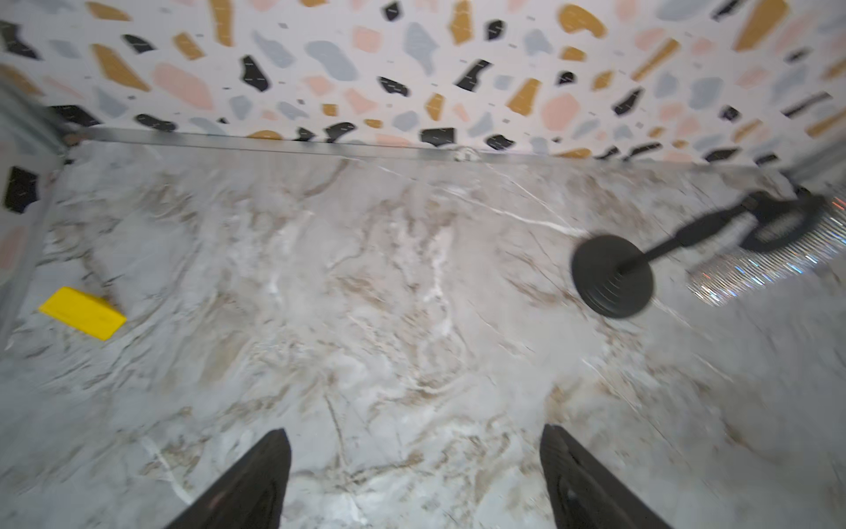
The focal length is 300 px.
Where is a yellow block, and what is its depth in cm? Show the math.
Pixel: (75, 307)
Endpoints: (76, 328), (90, 295)
Apparent size = √((90 − 76)² + (328 − 295)²) = 36 px
Real size ≈ 3.5 cm
Depth = focal length × real size / apparent size = 300 × 3.5 / 36 = 29.2 cm
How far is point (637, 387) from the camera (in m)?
0.376
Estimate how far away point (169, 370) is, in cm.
32.2
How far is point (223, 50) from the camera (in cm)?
33.5
